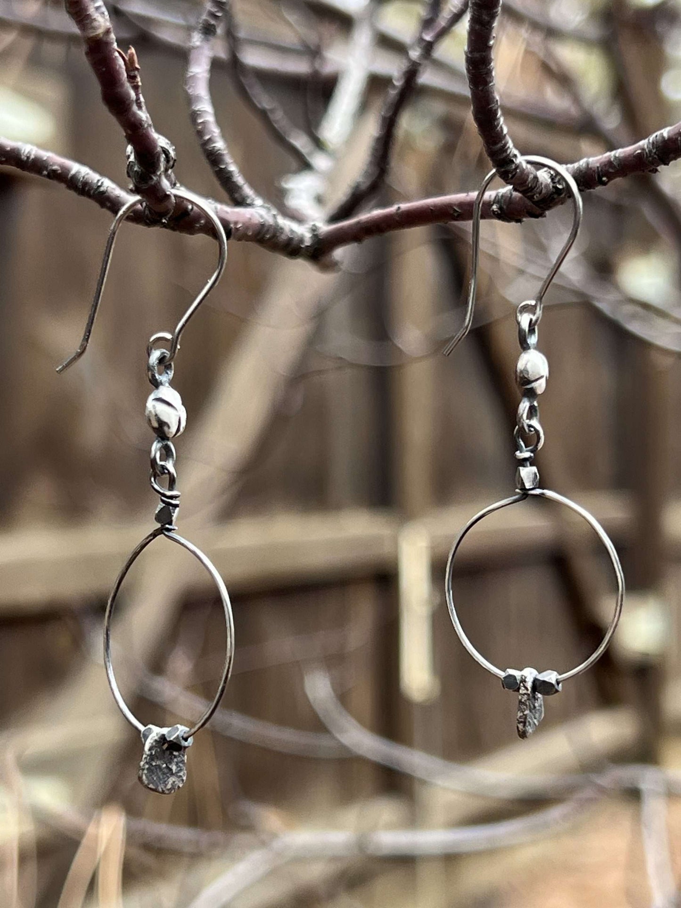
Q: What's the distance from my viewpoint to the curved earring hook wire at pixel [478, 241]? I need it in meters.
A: 0.12
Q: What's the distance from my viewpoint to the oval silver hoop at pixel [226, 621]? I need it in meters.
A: 0.12
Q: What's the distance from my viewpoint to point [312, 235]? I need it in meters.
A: 0.14
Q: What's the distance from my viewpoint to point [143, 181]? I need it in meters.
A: 0.11
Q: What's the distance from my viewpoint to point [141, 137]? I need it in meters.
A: 0.11
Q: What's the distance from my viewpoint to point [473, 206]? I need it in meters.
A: 0.12
